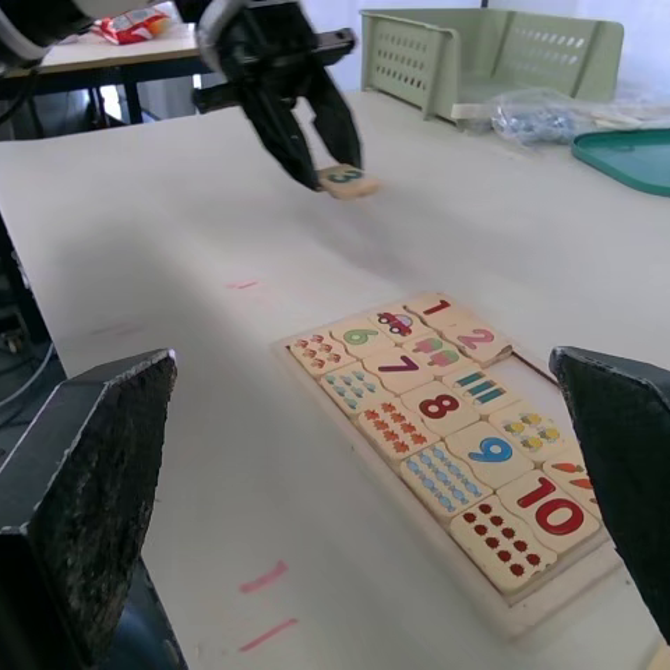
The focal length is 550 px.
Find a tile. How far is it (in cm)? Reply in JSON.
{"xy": [501, 545], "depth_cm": 21.8}
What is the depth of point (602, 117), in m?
0.646
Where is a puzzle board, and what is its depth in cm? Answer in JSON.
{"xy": [448, 412], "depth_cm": 28.0}
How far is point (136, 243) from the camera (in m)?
0.459
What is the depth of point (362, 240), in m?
0.447
